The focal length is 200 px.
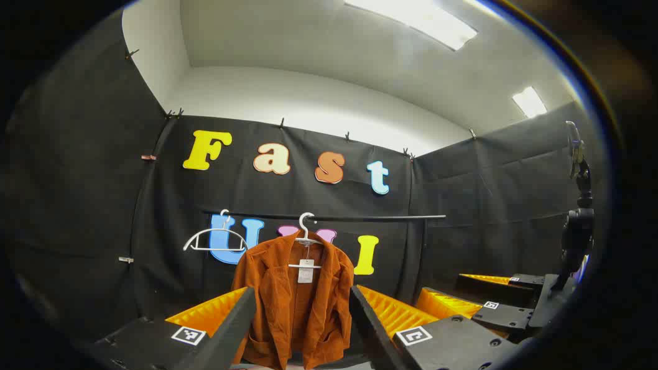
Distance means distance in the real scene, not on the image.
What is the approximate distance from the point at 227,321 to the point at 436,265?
3.963 feet

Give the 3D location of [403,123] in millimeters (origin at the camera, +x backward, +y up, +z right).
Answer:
(-2208, 853, 921)

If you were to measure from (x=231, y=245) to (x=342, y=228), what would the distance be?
688 millimetres

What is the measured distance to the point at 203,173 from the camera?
1.037m

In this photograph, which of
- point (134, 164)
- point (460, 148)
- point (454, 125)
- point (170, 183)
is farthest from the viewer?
point (454, 125)

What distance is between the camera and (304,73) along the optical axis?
2123 millimetres

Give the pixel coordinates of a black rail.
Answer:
(379, 219)

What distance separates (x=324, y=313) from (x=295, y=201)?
784mm

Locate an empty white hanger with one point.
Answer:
(215, 239)

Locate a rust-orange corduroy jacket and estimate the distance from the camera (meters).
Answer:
(294,299), 0.551 meters

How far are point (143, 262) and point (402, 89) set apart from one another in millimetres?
3205

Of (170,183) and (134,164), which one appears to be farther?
(170,183)

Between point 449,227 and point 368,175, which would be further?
point 368,175

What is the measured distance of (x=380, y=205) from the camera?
137.3 cm

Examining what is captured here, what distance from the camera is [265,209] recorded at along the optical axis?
3.639ft

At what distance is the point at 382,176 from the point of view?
145.6cm

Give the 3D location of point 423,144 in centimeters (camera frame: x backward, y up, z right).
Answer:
(-218.2, 56.4, 115.2)

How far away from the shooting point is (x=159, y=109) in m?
0.911

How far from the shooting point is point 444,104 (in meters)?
2.258

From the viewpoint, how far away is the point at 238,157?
3.790 ft
